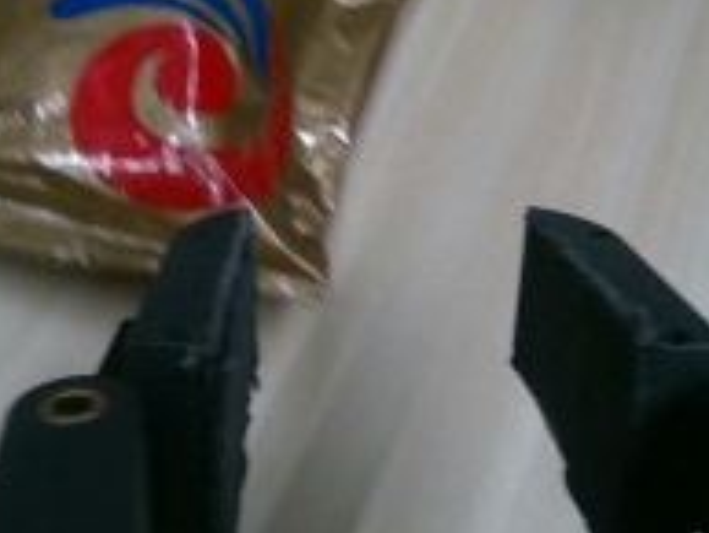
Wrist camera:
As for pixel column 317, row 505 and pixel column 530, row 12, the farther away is pixel column 530, row 12.
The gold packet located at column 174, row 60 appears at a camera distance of 0.148 meters.
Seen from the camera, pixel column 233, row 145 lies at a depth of 0.146 meters.
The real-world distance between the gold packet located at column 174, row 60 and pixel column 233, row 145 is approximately 0.020 meters.
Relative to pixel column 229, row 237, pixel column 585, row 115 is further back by 0.094 meters.
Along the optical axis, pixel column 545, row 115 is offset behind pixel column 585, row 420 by 0.100 meters.
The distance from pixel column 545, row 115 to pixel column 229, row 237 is 0.114 meters.
